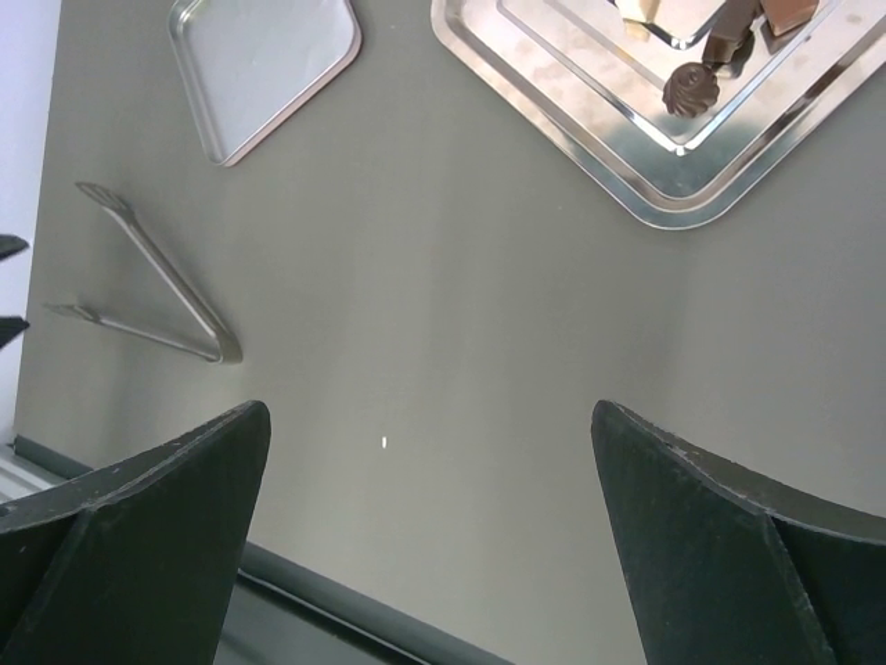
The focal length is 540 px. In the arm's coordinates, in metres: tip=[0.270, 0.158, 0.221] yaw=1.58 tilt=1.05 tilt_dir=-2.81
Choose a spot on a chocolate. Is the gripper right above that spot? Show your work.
Chocolate: at (690, 89)
Where the gripper would land: (596, 399)
Gap right in the picture ≈ 0.062 m
Gap up in the picture ≈ 0.171 m
Picture right, in the arm's axes = (cos(yaw), sin(yaw)) = (cos(1.58), sin(1.58)) = (-0.009, 1.000)
Picture up, in the arm's axes = (-sin(yaw), cos(yaw)) = (-1.000, -0.009)
Move = gap right * picture right + gap up * picture up = 0.062 * (-0.009, 1.000) + 0.171 * (-1.000, -0.009) = (-0.172, 0.060) m
Goal = tip + move = (0.270, 0.158) + (-0.172, 0.060) = (0.098, 0.218) m
Length of the move = sqrt((-0.172)^2 + 0.060^2) = 0.182 m
Lined up (within 0.02 m)? 0.182 >= 0.02, so no
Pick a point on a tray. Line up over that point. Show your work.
Tray: at (561, 58)
Where the gripper would land: (596, 399)
Gap right in the picture ≈ -0.015 m
Gap up in the picture ≈ 0.219 m
Picture right, in the arm's axes = (cos(yaw), sin(yaw)) = (cos(1.58), sin(1.58)) = (-0.009, 1.000)
Picture up, in the arm's axes = (-sin(yaw), cos(yaw)) = (-1.000, -0.009)
Move = gap right * picture right + gap up * picture up = -0.015 * (-0.009, 1.000) + 0.219 * (-1.000, -0.009) = (-0.219, -0.017) m
Goal = tip + move = (0.270, 0.158) + (-0.219, -0.017) = (0.051, 0.141) m
Length of the move = sqrt((-0.219)^2 + (-0.017)^2) = 0.220 m
Lined up to begin with (within 0.02 m)? 0.220 >= 0.02, so no
